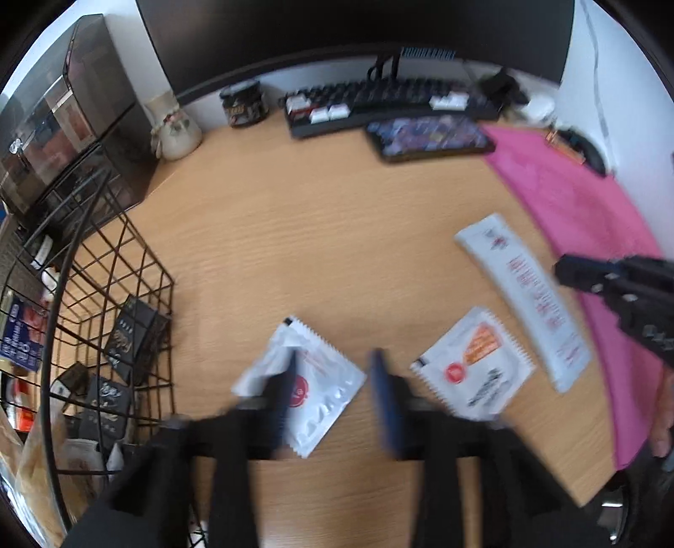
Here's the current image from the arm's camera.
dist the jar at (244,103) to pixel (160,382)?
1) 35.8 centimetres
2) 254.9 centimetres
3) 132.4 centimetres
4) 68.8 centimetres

1

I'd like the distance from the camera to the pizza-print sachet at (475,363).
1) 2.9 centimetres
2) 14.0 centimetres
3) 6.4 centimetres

2

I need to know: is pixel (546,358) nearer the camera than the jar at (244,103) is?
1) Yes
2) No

1

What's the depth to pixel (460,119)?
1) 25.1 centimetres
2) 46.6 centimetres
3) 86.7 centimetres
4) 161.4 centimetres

1

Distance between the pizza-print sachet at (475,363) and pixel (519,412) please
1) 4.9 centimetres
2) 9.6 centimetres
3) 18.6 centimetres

1

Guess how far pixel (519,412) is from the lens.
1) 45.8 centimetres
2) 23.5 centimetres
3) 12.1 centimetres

3

